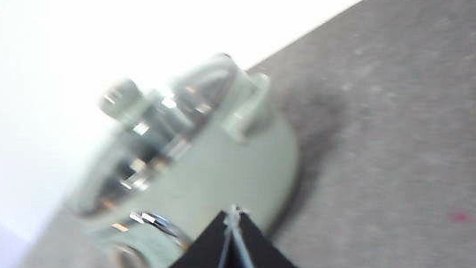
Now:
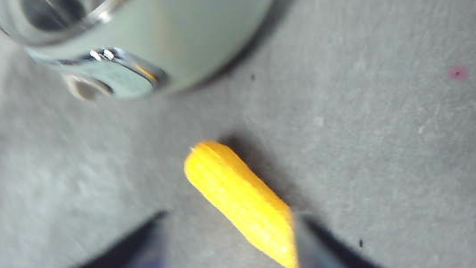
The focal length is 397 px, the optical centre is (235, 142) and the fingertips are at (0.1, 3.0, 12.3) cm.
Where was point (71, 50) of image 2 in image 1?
[116, 216]
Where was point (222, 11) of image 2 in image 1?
[242, 190]
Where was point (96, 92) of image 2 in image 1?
[135, 265]
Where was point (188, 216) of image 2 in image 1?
out of view
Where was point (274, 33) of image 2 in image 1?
[294, 221]
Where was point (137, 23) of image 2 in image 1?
[169, 190]
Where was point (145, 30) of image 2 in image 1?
[176, 197]
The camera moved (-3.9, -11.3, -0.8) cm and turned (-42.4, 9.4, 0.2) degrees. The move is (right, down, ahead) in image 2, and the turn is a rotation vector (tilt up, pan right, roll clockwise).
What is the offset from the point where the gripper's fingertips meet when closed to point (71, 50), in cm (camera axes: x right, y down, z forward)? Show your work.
Match in image 1: (116, 216)
Lens distortion: small
With the camera's turn undone = (116, 216) rotated by (42.4, -9.4, -0.2) degrees = (11, -111)
Parallax in y = -111 − 50 = -161 px
Pixels from centre = -111 − 142 = -253 px
Depth = (focal length × move down − pixels from centre × move ahead) ÷ parallax = (397 × (-11.3) − (-253) × (-0.8)) ÷ (-161) = (-4486.1 − 202.4) ÷ (-161) = -4688.5 ÷ (-161) = 29.1 cm
Right of the camera = (x − centre x) × depth ÷ focal length = (71 − 235) × 29.1 ÷ 397 = -12.0 cm
Down from the camera = (y − centre y) × depth ÷ focal length = (50 − 142) × 29.1 ÷ 397 = -6.7 cm
From the fingertips = (right, down, depth) − fingertips = (-12.0, -6.7, 29.1) − (0.1, 3.0, 12.3) = (-12.1, -9.7, 16.8) cm
Would closing now pinch that exact spot? no
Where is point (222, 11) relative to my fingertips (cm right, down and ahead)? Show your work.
Match in image 1: (242, 190)
Lens distortion: small
With the camera's turn undone = (242, 190) rotated by (42.4, -9.4, -0.2) degrees = (167, -144)
Parallax in y = -144 − 11 = -155 px
Pixels from centre = -144 − 142 = -286 px
Depth = (focal length × move down − pixels from centre × move ahead) ÷ parallax = (397 × (-11.3) − (-286) × (-0.8)) ÷ (-155) = (-4486.1 − 228.8) ÷ (-155) = -4714.9 ÷ (-155) = 30.4 cm
Right of the camera = (x − centre x) × depth ÷ focal length = (222 − 235) × 30.4 ÷ 397 = -1.0 cm
Down from the camera = (y − centre y) × depth ÷ focal length = (11 − 142) × 30.4 ÷ 397 = -10.0 cm
From the fingertips = (right, down, depth) − fingertips = (-1.0, -10.0, 30.4) − (0.1, 3.0, 12.3) = (-1.1, -13.0, 18.1) cm
Would closing now pinch that exact spot? no
